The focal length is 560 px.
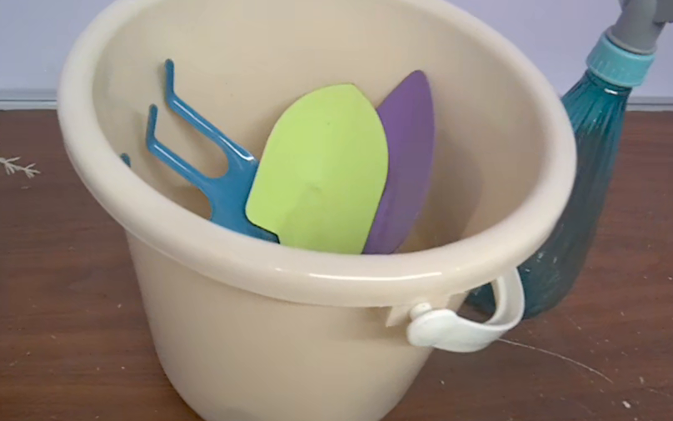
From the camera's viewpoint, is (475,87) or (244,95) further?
(244,95)

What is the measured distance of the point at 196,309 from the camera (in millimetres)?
225

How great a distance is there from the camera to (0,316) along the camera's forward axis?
0.34 metres

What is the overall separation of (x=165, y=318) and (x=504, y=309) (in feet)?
0.51

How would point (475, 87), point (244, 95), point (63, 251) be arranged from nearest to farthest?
point (475, 87) < point (244, 95) < point (63, 251)

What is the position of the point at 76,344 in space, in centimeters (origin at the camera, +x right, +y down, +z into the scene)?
(-16.7, 8.1, 33.9)

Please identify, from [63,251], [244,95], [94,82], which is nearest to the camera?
[94,82]

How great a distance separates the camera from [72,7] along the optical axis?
49.2 cm

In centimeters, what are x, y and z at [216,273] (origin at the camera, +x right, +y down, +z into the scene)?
(-4.0, 2.0, 17.9)

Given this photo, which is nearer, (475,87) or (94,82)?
(94,82)

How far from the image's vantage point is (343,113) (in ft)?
1.11

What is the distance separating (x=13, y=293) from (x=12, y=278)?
0.50 inches

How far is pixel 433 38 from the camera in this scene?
0.32 meters

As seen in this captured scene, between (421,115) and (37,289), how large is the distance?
0.27m

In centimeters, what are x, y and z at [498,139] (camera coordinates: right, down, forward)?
(7.7, -2.9, 28.4)

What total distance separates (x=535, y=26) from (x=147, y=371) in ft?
1.63

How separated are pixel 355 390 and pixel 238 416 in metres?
0.07

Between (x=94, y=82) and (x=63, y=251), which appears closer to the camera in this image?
(x=94, y=82)

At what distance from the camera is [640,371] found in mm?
408

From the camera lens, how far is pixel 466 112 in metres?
0.31

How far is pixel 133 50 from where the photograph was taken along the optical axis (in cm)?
27.4

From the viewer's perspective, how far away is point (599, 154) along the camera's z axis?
1.167 ft

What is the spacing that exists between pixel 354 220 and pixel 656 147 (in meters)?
0.44
